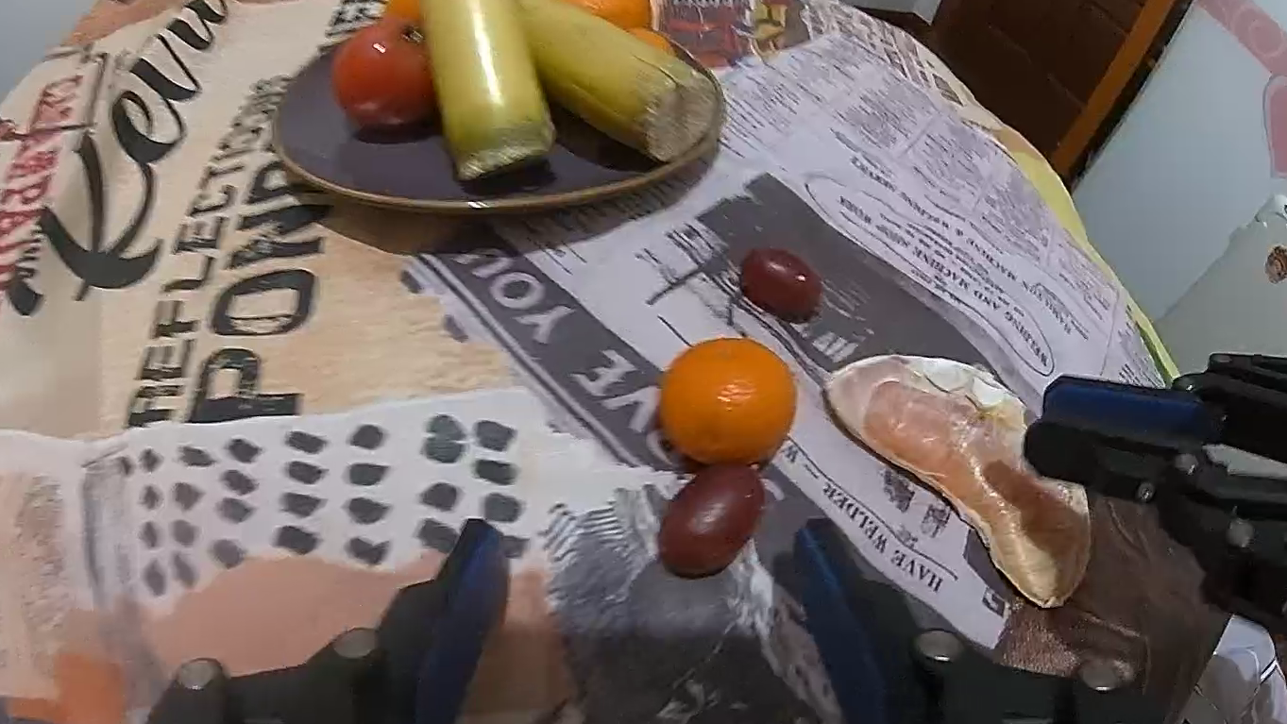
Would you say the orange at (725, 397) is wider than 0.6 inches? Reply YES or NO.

YES

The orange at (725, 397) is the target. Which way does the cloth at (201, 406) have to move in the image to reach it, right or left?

right

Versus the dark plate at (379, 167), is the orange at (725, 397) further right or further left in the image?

right

